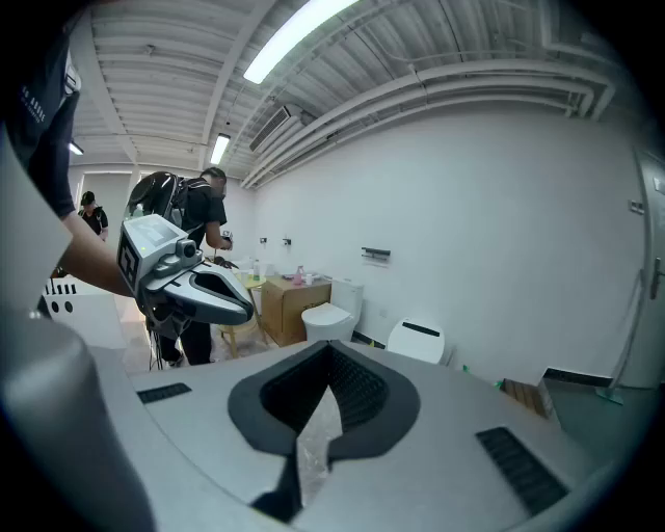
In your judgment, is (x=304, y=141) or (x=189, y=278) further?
(x=304, y=141)

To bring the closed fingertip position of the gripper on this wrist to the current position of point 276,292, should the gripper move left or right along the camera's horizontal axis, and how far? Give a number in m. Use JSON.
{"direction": "left", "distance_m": 0.525}

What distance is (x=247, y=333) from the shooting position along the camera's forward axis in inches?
64.24

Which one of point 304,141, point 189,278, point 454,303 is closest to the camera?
point 189,278

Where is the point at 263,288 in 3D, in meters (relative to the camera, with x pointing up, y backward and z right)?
(-0.265, -1.663, -0.772)

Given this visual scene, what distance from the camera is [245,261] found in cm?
372.2

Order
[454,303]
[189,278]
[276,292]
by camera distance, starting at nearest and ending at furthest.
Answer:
[189,278]
[454,303]
[276,292]

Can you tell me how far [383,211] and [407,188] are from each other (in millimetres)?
336

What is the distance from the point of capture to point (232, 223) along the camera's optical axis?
401.9 cm

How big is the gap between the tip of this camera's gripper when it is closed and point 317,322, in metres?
1.312

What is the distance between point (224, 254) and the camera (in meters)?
3.969

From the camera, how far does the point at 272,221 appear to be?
11.192ft

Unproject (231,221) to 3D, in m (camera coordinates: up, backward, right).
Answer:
(1.235, -3.997, -2.921)

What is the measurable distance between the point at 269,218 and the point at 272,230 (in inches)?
14.56

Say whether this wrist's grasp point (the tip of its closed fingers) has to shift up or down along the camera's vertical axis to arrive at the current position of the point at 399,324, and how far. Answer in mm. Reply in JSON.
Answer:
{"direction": "down", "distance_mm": 449}

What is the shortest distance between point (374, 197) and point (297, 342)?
178.8cm

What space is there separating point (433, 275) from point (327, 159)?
2161 mm

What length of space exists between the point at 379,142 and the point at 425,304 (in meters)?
1.851

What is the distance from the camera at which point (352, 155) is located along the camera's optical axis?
1825 millimetres

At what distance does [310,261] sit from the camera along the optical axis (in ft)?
7.998

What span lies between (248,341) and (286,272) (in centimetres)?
161.1

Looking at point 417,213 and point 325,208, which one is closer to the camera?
point 417,213

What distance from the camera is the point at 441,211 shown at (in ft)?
3.873

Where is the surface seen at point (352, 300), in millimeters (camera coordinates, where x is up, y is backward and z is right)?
(-367, -1560, 204)

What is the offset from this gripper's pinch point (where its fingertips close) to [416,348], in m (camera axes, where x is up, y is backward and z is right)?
(-0.530, -0.833, 0.586)

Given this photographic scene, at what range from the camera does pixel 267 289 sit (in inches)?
62.59

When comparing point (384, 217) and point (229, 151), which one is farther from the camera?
point (229, 151)
